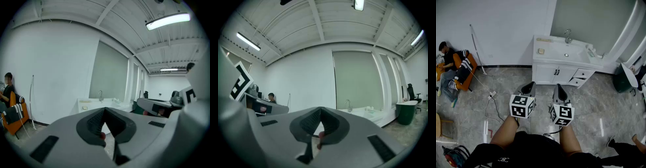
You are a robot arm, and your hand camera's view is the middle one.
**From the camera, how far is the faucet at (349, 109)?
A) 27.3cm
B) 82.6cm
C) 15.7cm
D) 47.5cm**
B

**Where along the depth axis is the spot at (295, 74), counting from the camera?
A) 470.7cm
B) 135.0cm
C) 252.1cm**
B

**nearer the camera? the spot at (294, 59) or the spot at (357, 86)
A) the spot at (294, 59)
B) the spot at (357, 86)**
B

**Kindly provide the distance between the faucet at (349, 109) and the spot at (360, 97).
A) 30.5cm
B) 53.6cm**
B

